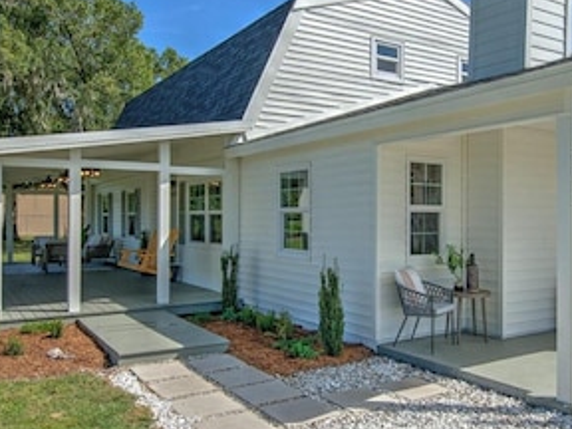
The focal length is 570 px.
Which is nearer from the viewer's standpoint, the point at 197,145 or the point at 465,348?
the point at 465,348

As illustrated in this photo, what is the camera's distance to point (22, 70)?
18.8m

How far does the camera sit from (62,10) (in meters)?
21.5

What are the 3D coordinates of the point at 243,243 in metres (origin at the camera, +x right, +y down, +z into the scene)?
(-0.72, 0.52, 10.32)

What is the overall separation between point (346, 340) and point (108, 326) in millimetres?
3370

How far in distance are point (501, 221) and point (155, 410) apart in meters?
4.65

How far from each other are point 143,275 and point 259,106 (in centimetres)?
584

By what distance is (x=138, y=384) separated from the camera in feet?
20.0

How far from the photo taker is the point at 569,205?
15.2 ft

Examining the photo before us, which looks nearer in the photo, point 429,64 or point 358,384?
point 358,384

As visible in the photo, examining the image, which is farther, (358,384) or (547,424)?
(358,384)

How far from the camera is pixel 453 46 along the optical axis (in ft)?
40.5

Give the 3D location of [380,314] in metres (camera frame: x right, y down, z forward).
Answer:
(1.23, 1.28, 7.18)

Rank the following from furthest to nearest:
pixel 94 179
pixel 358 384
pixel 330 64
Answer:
1. pixel 94 179
2. pixel 330 64
3. pixel 358 384

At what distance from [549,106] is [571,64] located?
52cm

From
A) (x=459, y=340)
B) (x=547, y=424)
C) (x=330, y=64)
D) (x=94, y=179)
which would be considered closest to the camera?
(x=547, y=424)

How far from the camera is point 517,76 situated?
494cm

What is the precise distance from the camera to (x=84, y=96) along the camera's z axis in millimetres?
21173

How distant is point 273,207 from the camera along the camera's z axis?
9.37 m

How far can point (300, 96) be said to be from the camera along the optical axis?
10.8 metres

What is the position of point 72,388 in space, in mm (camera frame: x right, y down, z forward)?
(-2137, 1766, 5944)

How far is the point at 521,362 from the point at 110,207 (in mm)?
14521

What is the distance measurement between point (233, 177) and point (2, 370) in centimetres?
502
